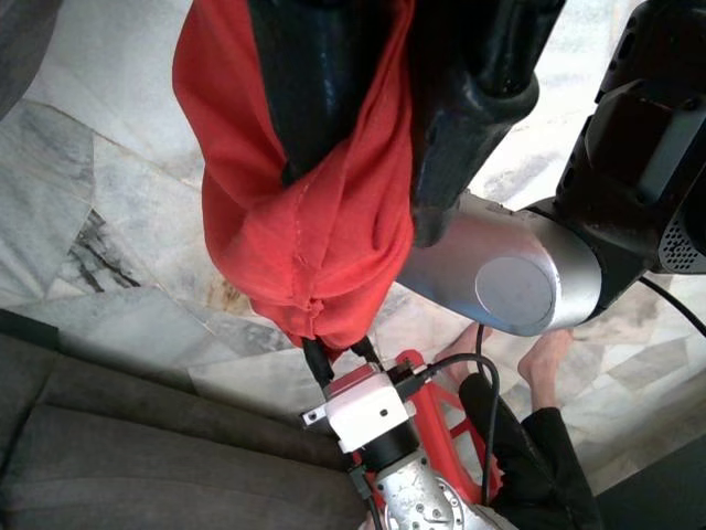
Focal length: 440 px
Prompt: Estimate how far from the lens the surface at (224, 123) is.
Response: The surface at (224, 123) sits about 98 mm away.

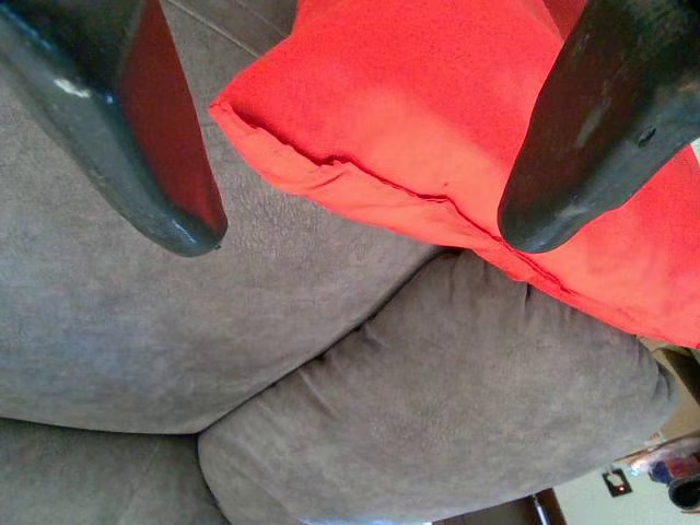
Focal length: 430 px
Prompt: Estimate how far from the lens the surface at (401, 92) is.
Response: The surface at (401, 92) sits about 172 mm away.

